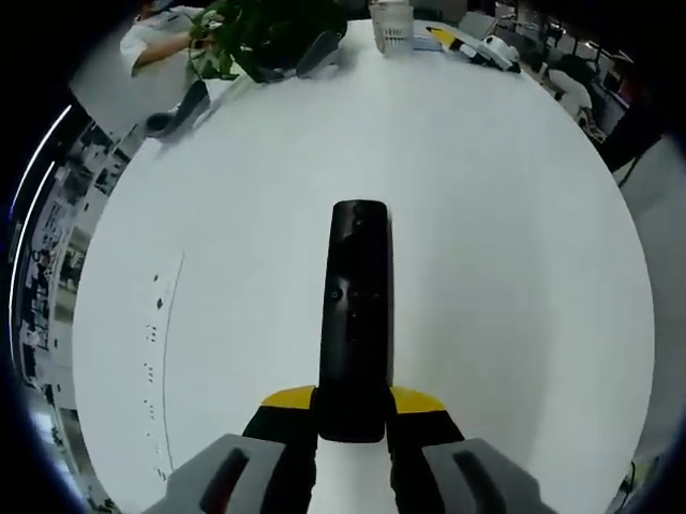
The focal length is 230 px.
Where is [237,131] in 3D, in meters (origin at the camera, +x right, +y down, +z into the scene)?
(-0.168, -0.204, 0.243)

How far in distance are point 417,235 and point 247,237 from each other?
13.8cm

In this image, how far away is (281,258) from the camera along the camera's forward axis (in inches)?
6.44

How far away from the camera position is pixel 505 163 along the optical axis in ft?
0.553

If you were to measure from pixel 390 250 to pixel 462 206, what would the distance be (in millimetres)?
71

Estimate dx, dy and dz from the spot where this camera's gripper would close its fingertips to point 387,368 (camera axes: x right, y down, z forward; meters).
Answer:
(0.020, 0.002, -0.007)

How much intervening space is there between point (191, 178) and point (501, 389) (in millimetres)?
394

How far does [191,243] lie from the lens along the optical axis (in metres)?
0.186

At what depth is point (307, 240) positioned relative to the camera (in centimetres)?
16.5

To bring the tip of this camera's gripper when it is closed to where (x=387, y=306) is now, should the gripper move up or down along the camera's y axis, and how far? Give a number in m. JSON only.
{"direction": "up", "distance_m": 0.031}

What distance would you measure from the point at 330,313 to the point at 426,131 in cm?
20.1

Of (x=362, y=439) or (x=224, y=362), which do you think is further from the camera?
(x=224, y=362)

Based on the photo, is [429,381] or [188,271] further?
[188,271]

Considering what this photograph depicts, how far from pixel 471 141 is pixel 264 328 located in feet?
0.837

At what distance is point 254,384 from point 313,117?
28.2 cm

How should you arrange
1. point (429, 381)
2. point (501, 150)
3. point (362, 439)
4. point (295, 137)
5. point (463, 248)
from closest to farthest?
point (362, 439), point (429, 381), point (463, 248), point (501, 150), point (295, 137)

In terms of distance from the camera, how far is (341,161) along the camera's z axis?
0.188 metres

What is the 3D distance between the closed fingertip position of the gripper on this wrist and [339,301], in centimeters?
3.6

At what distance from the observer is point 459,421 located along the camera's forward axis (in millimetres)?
112

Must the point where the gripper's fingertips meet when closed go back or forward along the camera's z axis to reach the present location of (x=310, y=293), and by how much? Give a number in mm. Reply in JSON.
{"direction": "forward", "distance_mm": 28}

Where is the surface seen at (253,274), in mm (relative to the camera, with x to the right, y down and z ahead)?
(-79, 0, 163)

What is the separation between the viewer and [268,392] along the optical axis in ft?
0.437

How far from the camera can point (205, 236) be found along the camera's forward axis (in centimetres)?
18.5

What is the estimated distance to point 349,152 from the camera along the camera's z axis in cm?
19.1

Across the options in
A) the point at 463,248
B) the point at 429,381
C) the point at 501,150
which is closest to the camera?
the point at 429,381

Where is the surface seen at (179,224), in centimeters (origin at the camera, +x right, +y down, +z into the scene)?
(-20.3, -5.8, 19.9)

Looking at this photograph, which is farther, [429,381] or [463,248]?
[463,248]
